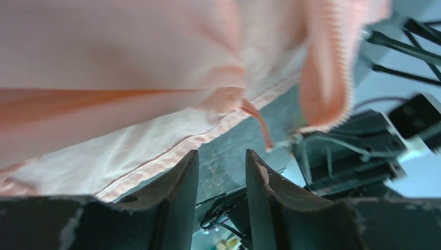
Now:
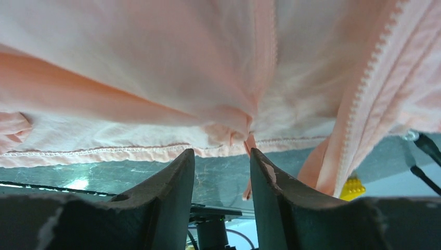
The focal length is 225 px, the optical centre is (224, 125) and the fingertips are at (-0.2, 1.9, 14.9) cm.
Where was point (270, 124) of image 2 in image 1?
[251, 79]
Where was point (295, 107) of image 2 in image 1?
[265, 50]
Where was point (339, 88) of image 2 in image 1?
[293, 15]
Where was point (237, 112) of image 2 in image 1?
[227, 72]
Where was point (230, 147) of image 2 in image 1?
[227, 119]
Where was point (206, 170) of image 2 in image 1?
[215, 155]
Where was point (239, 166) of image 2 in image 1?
[240, 136]
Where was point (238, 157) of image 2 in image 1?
[237, 127]
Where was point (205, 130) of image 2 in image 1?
[202, 109]
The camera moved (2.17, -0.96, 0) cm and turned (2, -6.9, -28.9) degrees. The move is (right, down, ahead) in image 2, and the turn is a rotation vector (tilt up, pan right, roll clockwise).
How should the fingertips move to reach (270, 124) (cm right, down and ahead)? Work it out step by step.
Same point in image 1: (251, 79)
Lens distortion: small
Corrected for the turn = (251, 79) rotated by (-2, 6.9, 28.9) degrees = (295, 112)
Parallax in x = 295 - 270 = 25 px
Pixels from centre = 295 - 224 = 71 px
Depth = (focal length × move right - pixels from centre × move ahead) / parallax = (225 × 2.17 - 71 × 0) / 25 = (488.25 - 0) / 25 = 488.25 / 25 = 19.5 cm
Right of the camera = (x - centre x) × depth / focal length = (270 - 224) × 19.5 / 225 = 4.0 cm
Down from the camera = (y - centre y) × depth / focal length = (124 - 125) × 19.5 / 225 = -0.1 cm
From the fingertips = (right, down, depth) - fingertips = (4.0, -0.1, 19.5) - (-0.2, 1.9, 14.9) = (4.2, -2.0, 4.6) cm
Would the fingertips close on that exact spot? no
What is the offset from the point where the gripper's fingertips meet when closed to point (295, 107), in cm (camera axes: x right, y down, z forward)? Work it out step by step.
Same point in image 1: (265, 50)
Lens distortion: small
Corrected for the turn = (265, 50) rotated by (-2, 6.9, 28.9) degrees = (323, 92)
Parallax in x = 323 - 295 = 28 px
Pixels from centre = 323 - 224 = 99 px
Depth = (focal length × move right - pixels from centre × move ahead) / parallax = (225 × 2.17 - 99 × 0) / 28 = (488.25 - 0) / 28 = 488.25 / 28 = 17.4 cm
Right of the camera = (x - centre x) × depth / focal length = (295 - 224) × 17.4 / 225 = 5.5 cm
Down from the camera = (y - centre y) × depth / focal length = (107 - 125) × 17.4 / 225 = -1.4 cm
From the fingertips = (right, down, depth) - fingertips = (5.5, -1.4, 17.4) - (-0.2, 1.9, 14.9) = (5.7, -3.3, 2.5) cm
Would the fingertips close on that exact spot? no
